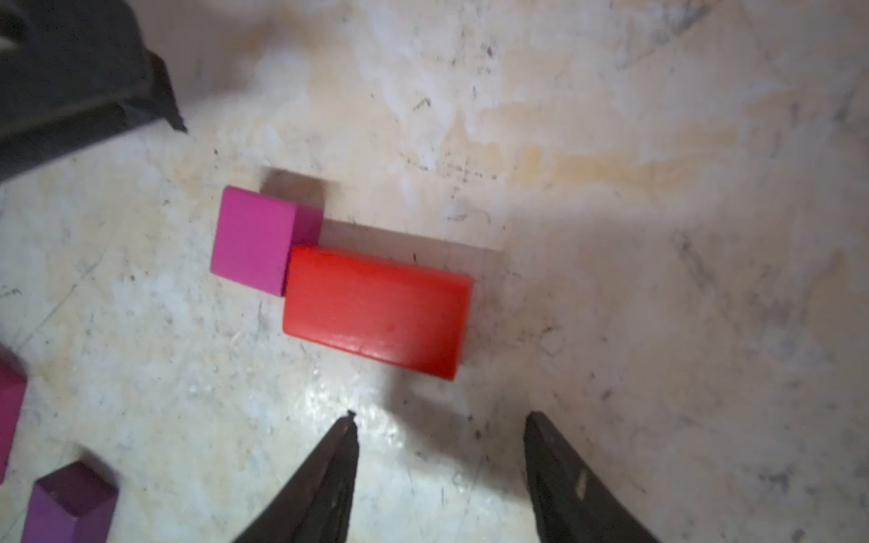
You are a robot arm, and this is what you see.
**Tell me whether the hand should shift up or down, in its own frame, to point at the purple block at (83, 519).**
down

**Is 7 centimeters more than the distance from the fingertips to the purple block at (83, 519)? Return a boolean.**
false

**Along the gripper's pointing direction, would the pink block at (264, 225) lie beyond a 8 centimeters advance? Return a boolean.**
false

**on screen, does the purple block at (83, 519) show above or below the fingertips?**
below

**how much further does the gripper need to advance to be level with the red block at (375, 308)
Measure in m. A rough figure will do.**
approximately 0.02 meters

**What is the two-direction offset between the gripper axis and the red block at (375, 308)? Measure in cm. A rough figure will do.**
left 2 centimeters and up 3 centimeters

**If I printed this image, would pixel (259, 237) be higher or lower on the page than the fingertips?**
higher

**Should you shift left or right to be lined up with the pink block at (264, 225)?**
left

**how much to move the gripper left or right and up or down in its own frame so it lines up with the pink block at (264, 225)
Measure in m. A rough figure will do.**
left 0.06 meters and up 0.05 meters

